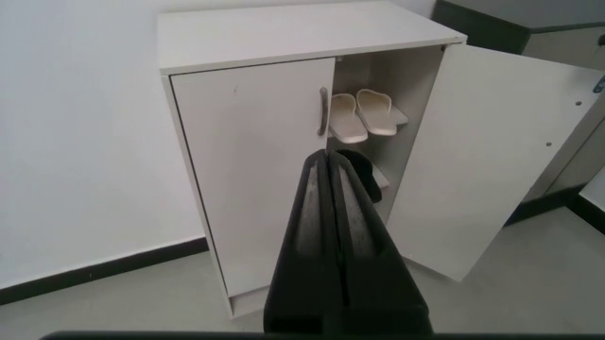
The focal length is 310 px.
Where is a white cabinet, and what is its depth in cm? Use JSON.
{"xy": [283, 38], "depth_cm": 55.4}
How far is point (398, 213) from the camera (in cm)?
94.7
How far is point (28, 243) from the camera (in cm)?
94.5
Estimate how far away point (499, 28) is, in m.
0.730
